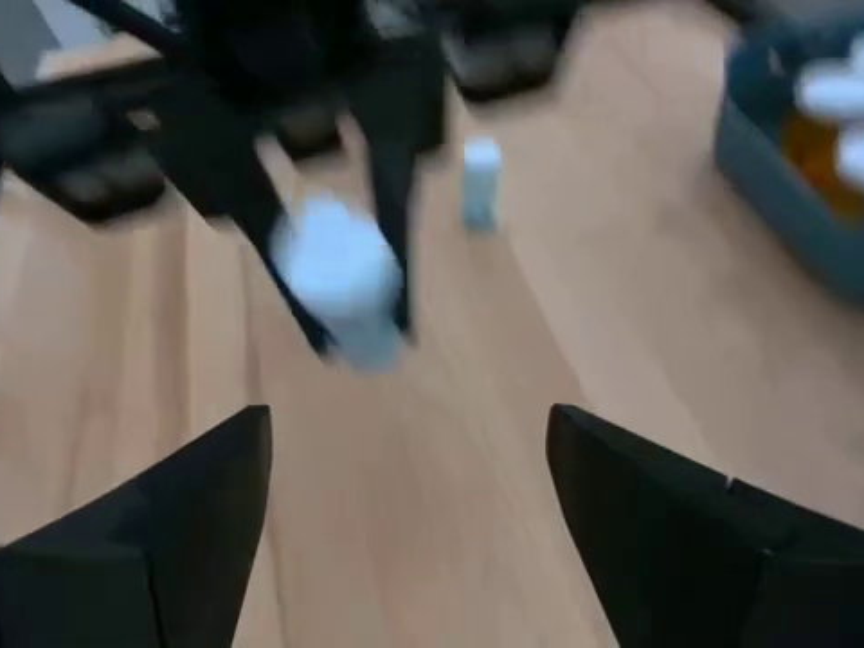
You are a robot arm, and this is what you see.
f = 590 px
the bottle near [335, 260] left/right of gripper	Left.
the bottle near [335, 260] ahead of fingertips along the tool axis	4.0cm.
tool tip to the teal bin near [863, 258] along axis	21.9cm.
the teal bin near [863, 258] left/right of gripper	Right.
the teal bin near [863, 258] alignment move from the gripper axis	Right by 27.3cm, down by 2.1cm.
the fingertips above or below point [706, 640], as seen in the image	Above.
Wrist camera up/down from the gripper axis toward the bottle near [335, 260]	Up.
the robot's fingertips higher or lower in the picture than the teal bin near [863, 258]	Lower.
